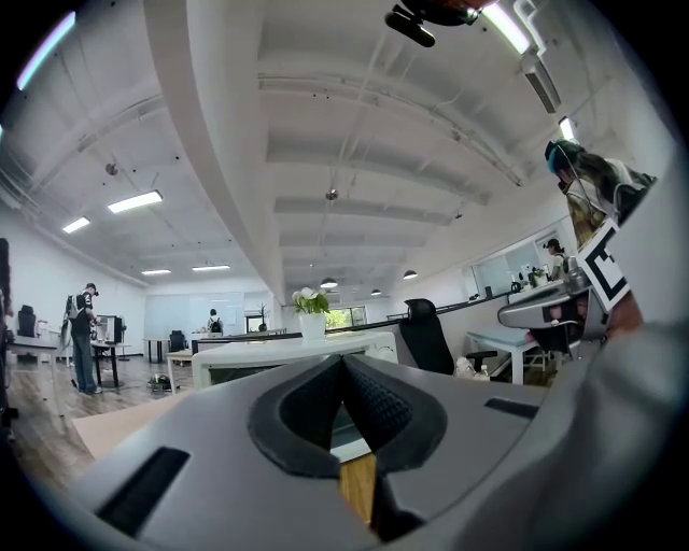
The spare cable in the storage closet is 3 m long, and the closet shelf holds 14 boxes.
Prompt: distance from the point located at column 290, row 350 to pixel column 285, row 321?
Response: ~6.05 metres

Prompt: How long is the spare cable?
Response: 3 m

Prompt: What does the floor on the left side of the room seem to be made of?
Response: It seems to be made of wood or wood-look planks.

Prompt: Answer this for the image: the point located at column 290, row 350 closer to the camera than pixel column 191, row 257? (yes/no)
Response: yes

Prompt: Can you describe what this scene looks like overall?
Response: This is a wide fisheye view of a bright, open workspace with white walls, exposed ceiling beams and long ceiling lights. Several people are standing around the room among desks and chairs. Grey gripper jaws fill the foreground, with a white piece of furniture holding a potted plant just beyond them.

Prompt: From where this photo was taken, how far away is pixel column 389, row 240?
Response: ~5.40 metres

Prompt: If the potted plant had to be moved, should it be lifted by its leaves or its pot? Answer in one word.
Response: Pot

